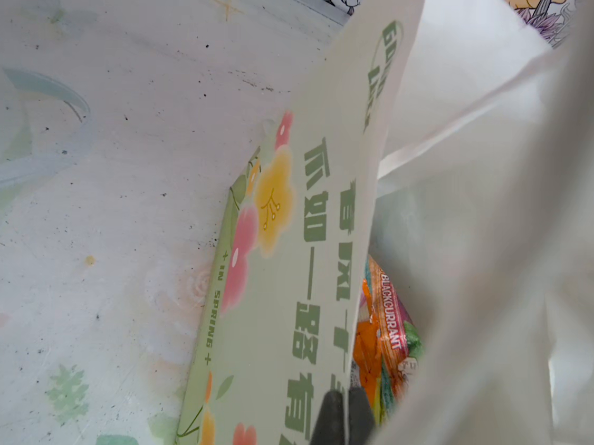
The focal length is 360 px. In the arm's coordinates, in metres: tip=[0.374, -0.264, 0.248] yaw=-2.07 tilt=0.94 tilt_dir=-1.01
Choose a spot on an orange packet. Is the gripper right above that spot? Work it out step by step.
Orange packet: at (377, 342)
Going straight down, the gripper lands at: (222, 379)
Error right in the picture ≈ 0.067 m
Error up in the picture ≈ 0.016 m
Picture right, in the arm's axes = (cos(yaw), sin(yaw)) = (cos(-2.07), sin(-2.07)) = (-0.479, -0.878)
Picture up, in the arm's axes = (-sin(yaw), cos(yaw)) = (0.878, -0.479)
Move = error right · picture right + error up · picture up = 0.067 · (-0.479, -0.878) + 0.016 · (0.878, -0.479) = (-0.018, -0.066) m
New position = tip + move = (0.374, -0.264) + (-0.018, -0.066) = (0.356, -0.330) m
Length of the move = √((-0.018)² + (-0.066)²) = 0.068 m
Lined up (within 0.02 m)? 0.068 ≥ 0.02, so no
